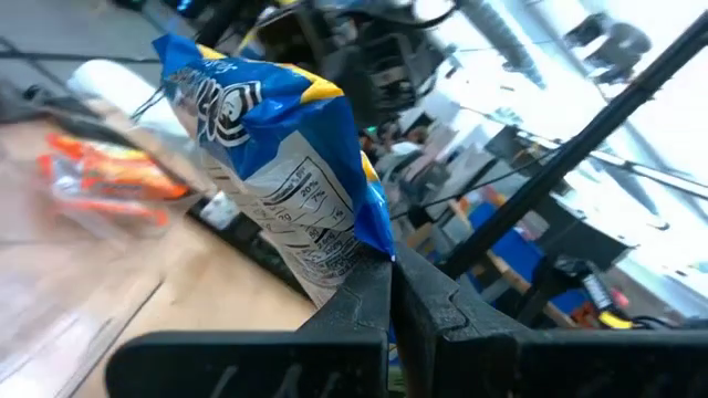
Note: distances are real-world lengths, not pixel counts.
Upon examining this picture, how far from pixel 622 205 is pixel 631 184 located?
242 millimetres

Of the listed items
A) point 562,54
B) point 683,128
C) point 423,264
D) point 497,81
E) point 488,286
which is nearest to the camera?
point 423,264

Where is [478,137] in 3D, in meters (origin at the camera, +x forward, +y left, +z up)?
(5.193, -1.763, 0.944)

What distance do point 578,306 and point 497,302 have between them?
23.58 inches

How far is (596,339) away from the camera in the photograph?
35mm

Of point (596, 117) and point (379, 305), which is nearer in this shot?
point (379, 305)

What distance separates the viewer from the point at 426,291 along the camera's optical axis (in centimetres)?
7.5

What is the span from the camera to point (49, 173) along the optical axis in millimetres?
473

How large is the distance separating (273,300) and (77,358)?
31.7 centimetres

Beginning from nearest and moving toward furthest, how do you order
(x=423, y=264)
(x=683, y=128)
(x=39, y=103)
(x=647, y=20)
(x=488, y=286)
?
(x=423, y=264)
(x=39, y=103)
(x=488, y=286)
(x=647, y=20)
(x=683, y=128)

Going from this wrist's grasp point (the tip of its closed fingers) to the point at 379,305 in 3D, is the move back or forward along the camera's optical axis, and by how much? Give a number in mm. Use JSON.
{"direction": "back", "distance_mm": 41}

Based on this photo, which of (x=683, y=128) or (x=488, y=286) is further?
(x=683, y=128)

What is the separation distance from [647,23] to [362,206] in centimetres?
385.3

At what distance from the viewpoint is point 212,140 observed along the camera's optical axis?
10.1 centimetres

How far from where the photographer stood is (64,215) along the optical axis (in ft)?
1.511

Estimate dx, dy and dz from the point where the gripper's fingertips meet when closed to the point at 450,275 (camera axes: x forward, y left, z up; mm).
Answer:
(596, -175, -125)

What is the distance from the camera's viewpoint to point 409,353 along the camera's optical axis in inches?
3.22

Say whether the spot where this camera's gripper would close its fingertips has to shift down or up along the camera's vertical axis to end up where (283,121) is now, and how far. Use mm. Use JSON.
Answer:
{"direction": "up", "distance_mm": 40}

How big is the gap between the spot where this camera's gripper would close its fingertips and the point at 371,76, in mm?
200

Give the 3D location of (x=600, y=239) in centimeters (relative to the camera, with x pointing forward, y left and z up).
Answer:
(298.9, -204.6, -30.9)

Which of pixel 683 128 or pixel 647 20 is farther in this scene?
pixel 683 128

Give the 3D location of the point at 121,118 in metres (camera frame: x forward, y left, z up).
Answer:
(0.714, 0.474, 0.169)

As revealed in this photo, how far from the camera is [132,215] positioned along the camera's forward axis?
51.1 centimetres

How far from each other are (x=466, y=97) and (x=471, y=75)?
0.308 metres

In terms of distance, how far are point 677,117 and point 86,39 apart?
501.0 cm

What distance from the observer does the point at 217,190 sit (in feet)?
2.494

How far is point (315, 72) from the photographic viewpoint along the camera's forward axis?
11.81 inches
